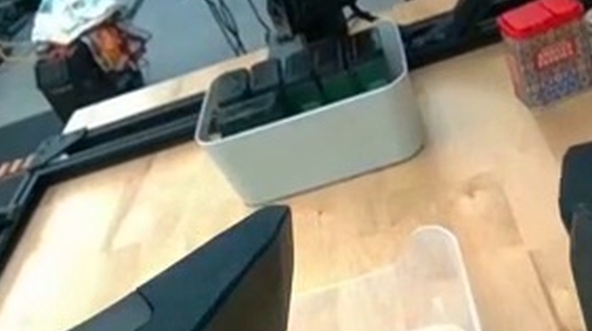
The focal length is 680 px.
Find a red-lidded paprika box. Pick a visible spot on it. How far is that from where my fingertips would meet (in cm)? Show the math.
Where the fingertips would meet: pixel (427, 245), depth ≈ 11.0 cm
Red-lidded paprika box: pixel (542, 32), depth ≈ 57.3 cm
Ahead = object depth - fingertip depth = 57.3 - 11.0 = 46.3 cm
Right of the fingertips ≈ 14.0 cm
Down from the fingertips ≈ -9.8 cm
Total distance = √(ahead² + right² + down²) = √(46.3² + 14.0² + (-9.8)²) = 49.4 cm
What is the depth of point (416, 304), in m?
0.472
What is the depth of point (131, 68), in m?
2.957
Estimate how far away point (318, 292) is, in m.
0.511
